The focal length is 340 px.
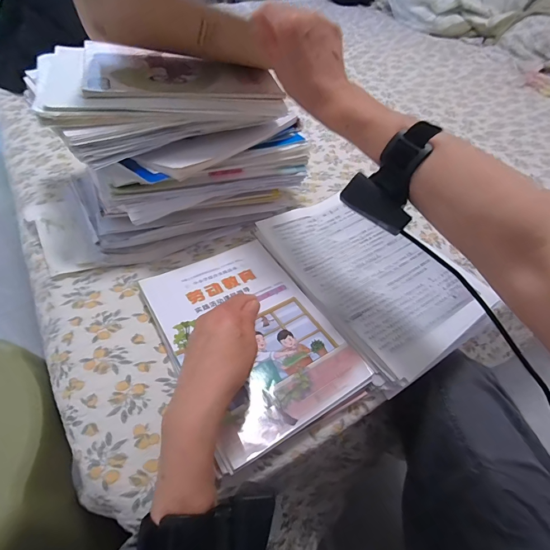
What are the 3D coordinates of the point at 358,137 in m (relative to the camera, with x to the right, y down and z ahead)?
(0.081, -0.135, 0.332)

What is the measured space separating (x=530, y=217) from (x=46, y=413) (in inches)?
19.81

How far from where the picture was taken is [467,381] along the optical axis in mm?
470

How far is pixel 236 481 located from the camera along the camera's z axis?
32.8 centimetres

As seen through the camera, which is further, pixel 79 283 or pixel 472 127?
pixel 472 127

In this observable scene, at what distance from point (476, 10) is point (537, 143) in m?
0.89

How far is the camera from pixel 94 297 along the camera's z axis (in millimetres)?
446

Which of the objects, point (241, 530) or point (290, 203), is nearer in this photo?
point (241, 530)

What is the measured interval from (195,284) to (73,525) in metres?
0.31

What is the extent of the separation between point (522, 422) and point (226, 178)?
538mm

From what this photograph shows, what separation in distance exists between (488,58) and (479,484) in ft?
4.81

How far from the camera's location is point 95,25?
410 millimetres

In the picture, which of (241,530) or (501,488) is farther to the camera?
(501,488)

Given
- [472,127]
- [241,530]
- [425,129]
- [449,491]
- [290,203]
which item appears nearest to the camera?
[241,530]

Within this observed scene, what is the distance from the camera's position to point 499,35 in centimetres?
132.0

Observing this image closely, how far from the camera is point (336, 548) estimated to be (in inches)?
27.74

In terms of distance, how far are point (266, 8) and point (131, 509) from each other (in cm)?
50.3

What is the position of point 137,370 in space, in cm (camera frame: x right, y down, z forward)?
(-15.4, 10.7, 38.1)

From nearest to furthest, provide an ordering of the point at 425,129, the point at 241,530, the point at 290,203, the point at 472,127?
1. the point at 241,530
2. the point at 425,129
3. the point at 290,203
4. the point at 472,127

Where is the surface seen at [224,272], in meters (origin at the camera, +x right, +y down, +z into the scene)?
(-0.071, -0.004, 0.477)

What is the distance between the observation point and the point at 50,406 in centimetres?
38.6

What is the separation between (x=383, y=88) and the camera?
1.04 metres

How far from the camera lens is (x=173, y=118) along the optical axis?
0.43 meters
